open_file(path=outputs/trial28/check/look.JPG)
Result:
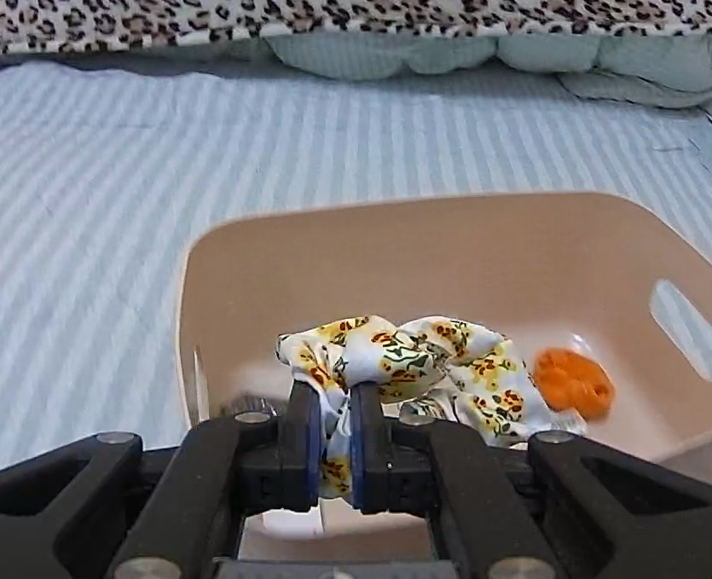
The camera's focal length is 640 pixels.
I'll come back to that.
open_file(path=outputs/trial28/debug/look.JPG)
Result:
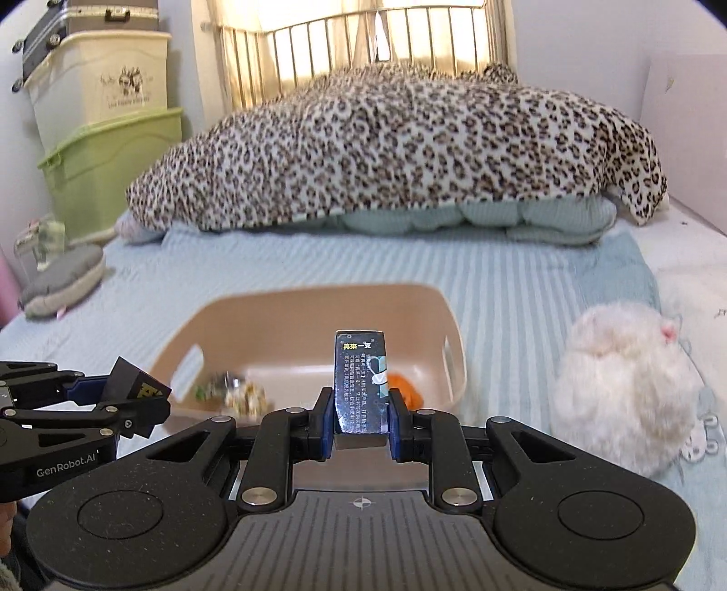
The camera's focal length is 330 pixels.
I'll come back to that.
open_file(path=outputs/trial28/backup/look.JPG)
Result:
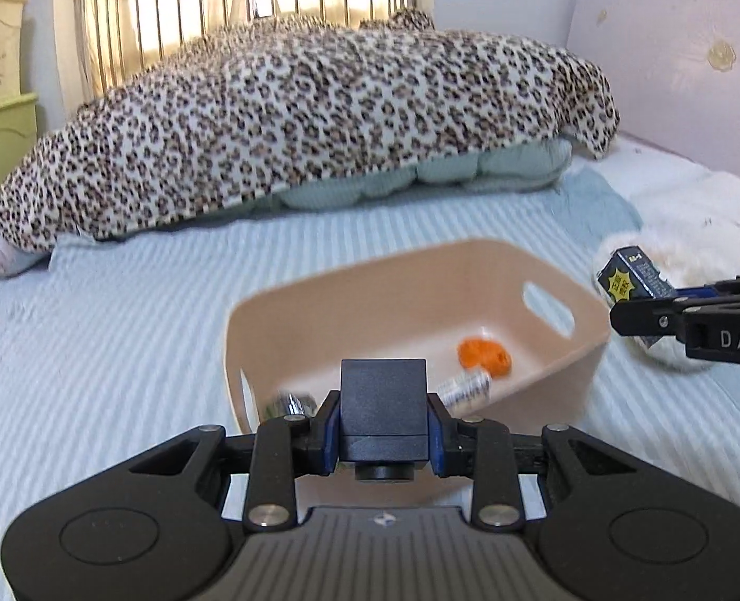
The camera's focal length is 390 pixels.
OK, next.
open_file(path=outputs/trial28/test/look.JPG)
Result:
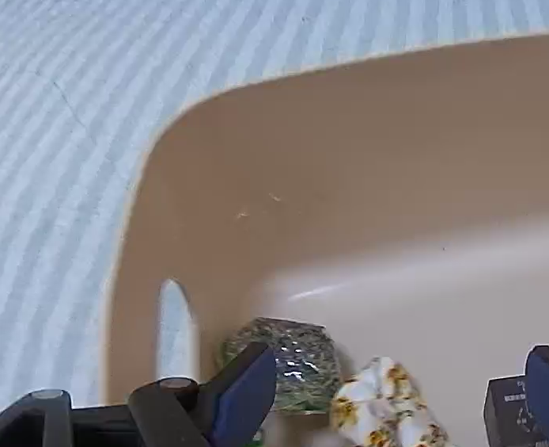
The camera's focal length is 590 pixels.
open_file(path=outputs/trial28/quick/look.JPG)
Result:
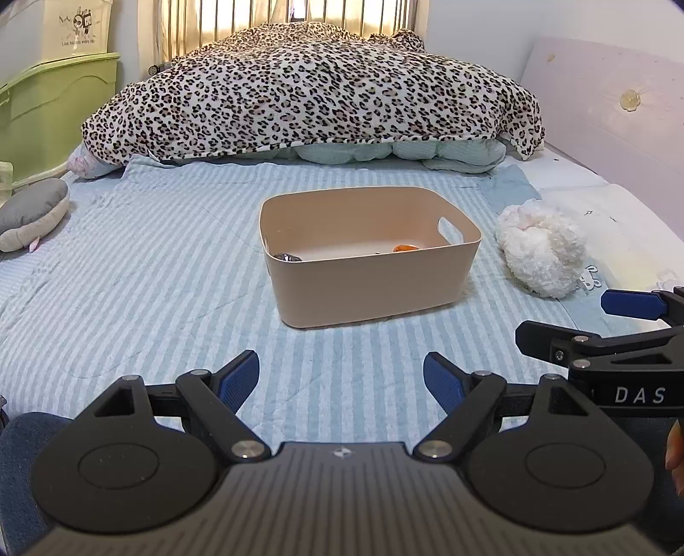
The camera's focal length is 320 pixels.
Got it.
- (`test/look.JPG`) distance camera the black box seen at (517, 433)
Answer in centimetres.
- 19.5 cm.
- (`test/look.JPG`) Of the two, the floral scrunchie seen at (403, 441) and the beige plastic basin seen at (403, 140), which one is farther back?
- The beige plastic basin.
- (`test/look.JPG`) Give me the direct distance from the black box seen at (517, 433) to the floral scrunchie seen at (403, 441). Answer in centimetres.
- 4.3 cm.
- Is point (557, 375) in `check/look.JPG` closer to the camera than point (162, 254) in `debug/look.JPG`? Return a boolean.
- True
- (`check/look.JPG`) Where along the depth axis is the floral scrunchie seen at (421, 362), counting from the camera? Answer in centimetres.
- 14.8 cm.
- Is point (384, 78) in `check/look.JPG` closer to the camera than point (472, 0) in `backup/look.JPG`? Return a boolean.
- True
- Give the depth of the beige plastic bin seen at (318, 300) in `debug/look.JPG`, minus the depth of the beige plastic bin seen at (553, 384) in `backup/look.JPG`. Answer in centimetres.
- 16.2 cm.
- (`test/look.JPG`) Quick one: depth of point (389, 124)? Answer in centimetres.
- 24.2 cm.
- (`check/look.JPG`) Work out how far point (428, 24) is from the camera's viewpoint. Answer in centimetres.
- 70.9 cm.
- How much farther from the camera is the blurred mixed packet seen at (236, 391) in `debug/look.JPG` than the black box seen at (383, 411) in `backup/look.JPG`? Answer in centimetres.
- 24.9 cm.
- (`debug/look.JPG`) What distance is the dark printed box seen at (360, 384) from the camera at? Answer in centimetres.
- 12.9 cm.
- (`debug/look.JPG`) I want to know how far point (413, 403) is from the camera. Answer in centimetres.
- 36.3 cm.
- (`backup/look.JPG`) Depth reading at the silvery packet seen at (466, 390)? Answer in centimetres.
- 32.4 cm.
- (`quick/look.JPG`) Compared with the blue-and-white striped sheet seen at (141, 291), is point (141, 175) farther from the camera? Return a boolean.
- True
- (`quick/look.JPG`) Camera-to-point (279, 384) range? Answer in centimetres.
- 35.2 cm.
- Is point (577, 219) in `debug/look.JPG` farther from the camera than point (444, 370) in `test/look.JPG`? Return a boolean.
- True
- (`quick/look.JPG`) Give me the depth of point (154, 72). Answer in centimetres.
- 119.2 cm.
